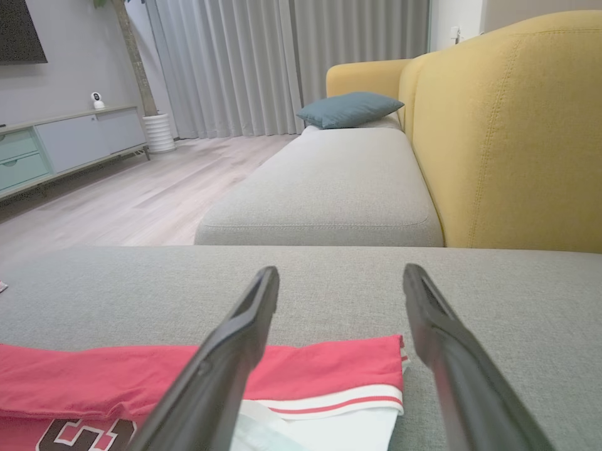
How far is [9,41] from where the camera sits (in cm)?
228.0

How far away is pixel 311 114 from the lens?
5.874 feet

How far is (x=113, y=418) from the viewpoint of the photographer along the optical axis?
24.6cm

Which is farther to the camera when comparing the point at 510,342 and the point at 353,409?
the point at 510,342

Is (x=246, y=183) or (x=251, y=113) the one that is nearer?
(x=246, y=183)

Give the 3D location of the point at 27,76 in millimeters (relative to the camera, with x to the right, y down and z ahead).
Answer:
(-1994, -1090, 2466)

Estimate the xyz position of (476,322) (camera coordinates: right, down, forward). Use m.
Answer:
(0.176, 0.097, 0.285)

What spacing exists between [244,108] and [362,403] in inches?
159.22

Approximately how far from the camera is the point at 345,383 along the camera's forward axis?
22.1 cm

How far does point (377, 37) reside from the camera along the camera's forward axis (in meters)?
3.27

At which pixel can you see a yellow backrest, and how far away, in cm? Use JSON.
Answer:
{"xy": [537, 125], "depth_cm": 42.7}

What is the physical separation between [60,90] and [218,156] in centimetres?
129.2

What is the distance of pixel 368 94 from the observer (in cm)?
181.7

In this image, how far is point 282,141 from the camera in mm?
3472

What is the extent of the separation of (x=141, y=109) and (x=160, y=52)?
89.5 centimetres

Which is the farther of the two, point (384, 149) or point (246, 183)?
point (384, 149)

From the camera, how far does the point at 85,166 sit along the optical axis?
2.55 meters

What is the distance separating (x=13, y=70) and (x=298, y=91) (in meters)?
2.40

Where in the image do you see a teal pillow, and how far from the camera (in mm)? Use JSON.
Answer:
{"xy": [347, 108], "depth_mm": 1688}
